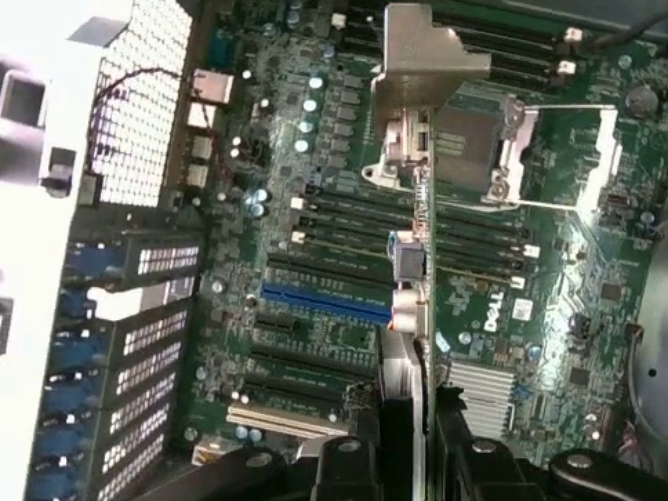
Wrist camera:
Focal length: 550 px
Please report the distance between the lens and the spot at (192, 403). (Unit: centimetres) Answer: 36.2 centimeters.
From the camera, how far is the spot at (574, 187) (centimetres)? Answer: 33.2 centimeters.
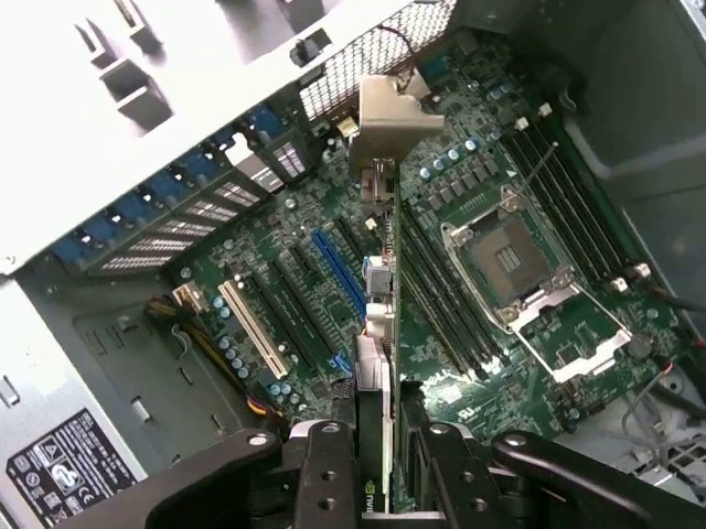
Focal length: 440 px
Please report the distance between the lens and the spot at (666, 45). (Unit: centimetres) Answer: 21.3 centimeters.
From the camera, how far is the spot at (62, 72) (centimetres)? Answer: 35.4 centimeters.
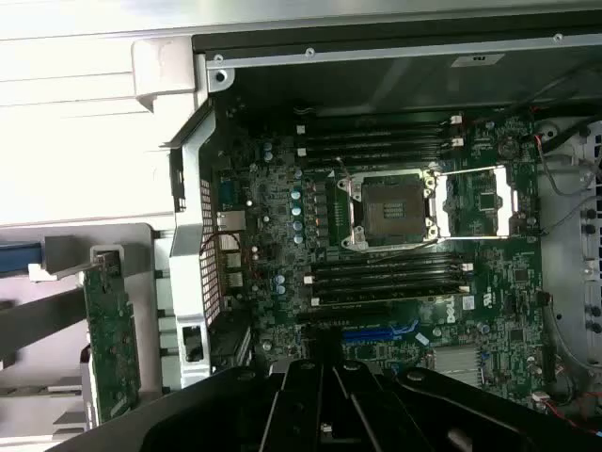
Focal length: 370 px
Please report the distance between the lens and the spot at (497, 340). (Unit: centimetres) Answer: 35.2 centimeters.
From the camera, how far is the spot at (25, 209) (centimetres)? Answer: 36.5 centimeters.
